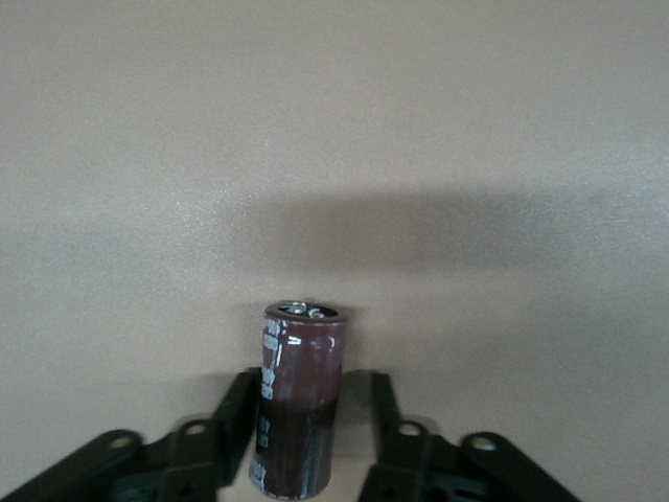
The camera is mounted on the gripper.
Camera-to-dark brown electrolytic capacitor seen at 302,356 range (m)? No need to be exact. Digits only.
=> 0.13
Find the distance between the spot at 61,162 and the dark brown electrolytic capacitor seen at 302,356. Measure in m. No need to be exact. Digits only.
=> 0.12
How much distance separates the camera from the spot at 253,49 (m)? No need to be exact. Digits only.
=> 0.15
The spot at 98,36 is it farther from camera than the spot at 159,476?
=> yes
